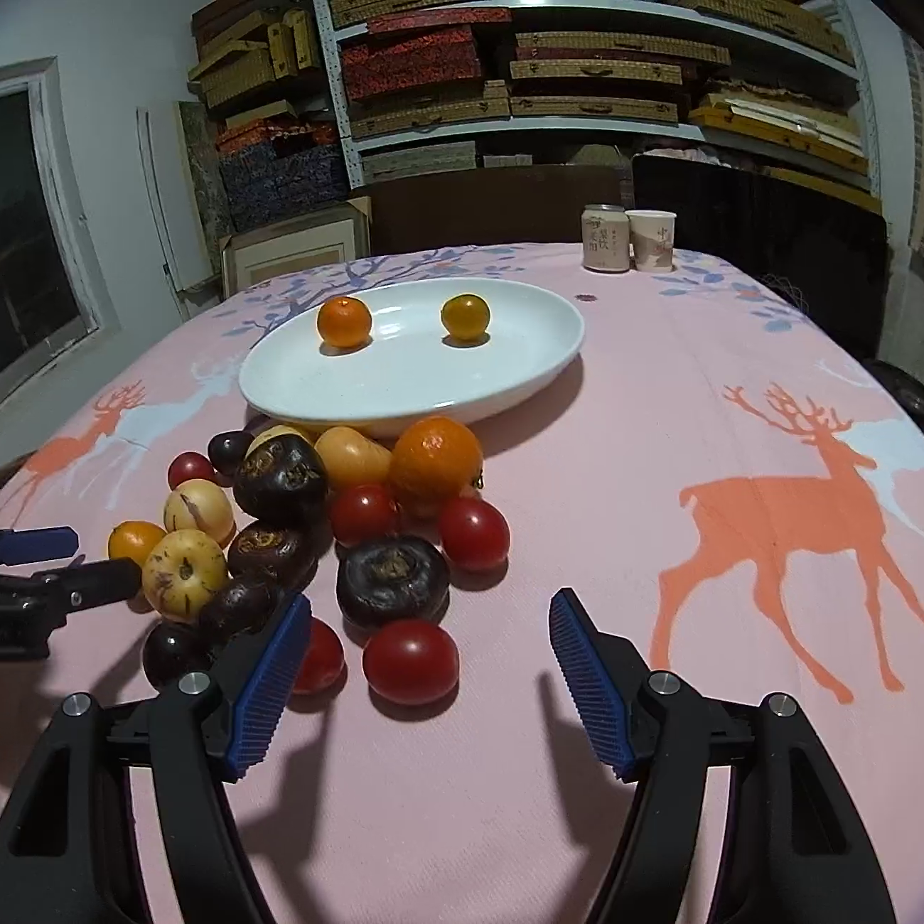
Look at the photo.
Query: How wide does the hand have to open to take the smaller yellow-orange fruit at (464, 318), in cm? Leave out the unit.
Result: 3.8
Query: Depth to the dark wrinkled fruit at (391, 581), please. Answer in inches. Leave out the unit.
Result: 6.2
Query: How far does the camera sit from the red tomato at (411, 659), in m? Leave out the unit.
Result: 0.128
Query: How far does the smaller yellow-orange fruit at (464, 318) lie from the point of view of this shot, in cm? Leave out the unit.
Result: 32.6
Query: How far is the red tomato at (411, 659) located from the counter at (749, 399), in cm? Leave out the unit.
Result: 27.7
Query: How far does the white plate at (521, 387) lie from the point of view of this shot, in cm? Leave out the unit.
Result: 22.4
